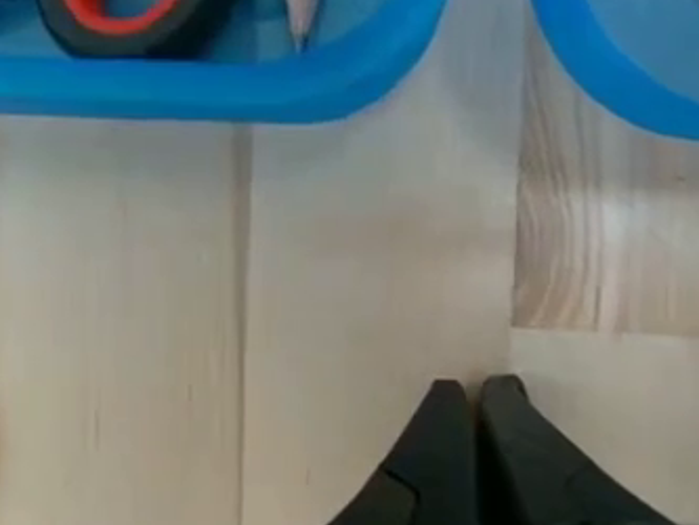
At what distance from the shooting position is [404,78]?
0.341ft

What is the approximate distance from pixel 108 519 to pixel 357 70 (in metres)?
0.08

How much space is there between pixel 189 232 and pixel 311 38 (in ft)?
0.11

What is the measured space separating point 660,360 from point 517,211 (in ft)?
0.11

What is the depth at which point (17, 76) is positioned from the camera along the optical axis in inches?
3.58

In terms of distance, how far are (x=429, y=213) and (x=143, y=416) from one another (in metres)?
0.06

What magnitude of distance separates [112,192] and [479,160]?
5.7 cm

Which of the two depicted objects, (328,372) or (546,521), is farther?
(328,372)

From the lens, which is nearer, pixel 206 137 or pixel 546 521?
pixel 546 521

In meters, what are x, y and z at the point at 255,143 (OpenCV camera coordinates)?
(-0.014, -0.018, 0.106)

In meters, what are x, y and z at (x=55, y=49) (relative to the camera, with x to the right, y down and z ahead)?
(-0.045, -0.032, 0.108)

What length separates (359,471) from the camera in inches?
4.19

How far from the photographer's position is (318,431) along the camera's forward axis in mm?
107

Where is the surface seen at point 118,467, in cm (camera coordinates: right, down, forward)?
(-3.7, 3.3, 10.9)

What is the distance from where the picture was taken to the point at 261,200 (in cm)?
10.7

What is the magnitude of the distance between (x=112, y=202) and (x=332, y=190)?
0.113 feet

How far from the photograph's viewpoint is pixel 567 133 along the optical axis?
0.338 ft

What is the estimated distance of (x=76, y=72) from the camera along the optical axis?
91 millimetres

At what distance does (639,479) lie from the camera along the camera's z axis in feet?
0.34

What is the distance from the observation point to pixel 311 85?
0.295 ft

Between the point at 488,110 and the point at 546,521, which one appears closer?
the point at 546,521
